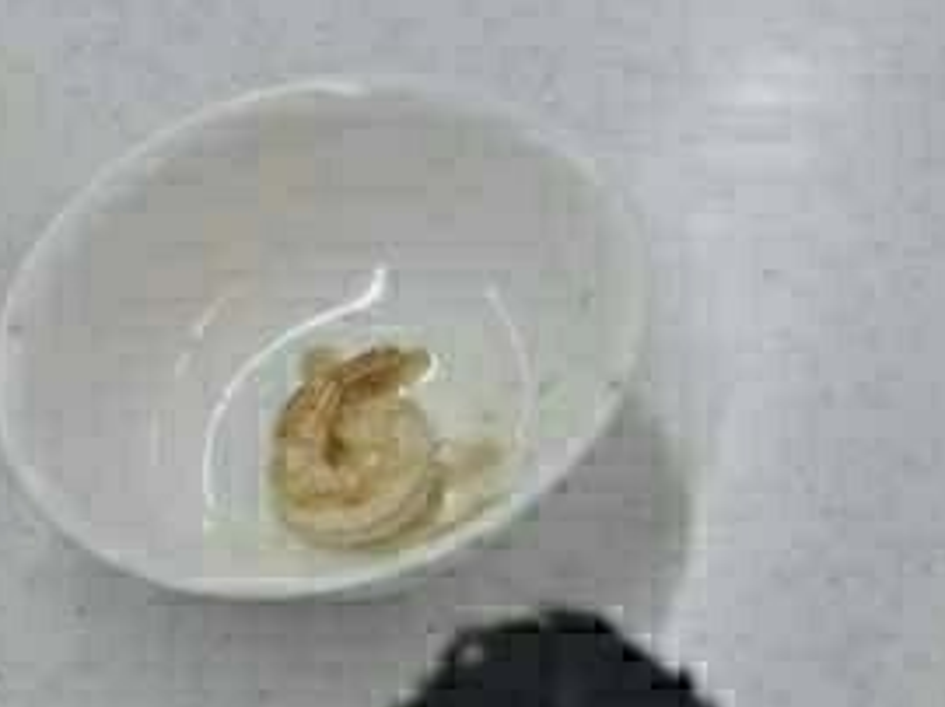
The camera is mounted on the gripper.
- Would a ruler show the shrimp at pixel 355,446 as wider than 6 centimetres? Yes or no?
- No.
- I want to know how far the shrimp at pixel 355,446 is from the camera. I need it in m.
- Its depth is about 0.478 metres.
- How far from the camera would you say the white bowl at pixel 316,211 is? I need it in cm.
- It's 51.1 centimetres away.
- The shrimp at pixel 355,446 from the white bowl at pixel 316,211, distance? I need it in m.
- I get 0.065 metres.
